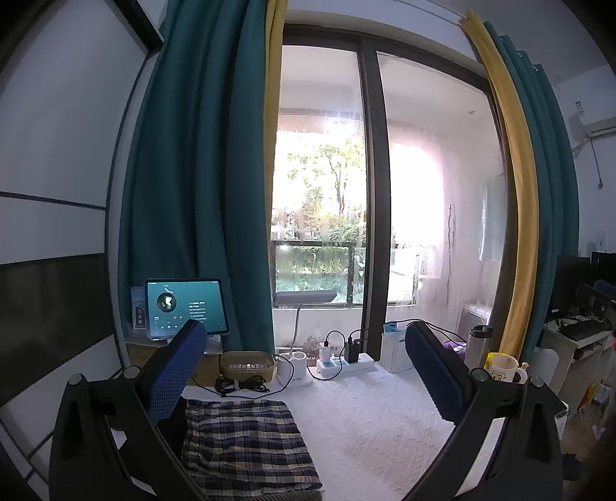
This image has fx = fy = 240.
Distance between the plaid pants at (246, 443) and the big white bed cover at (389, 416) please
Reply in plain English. Roughly 34.5 cm.
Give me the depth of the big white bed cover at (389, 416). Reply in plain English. It's 46.1 cm away.
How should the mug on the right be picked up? Grip it gently and keep it upright in case there is something inside.
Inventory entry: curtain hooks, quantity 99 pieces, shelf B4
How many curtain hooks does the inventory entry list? 99 pieces
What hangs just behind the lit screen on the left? A teal curtain
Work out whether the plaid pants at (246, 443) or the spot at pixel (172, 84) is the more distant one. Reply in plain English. It would be the spot at pixel (172, 84).
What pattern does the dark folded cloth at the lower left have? Plaid
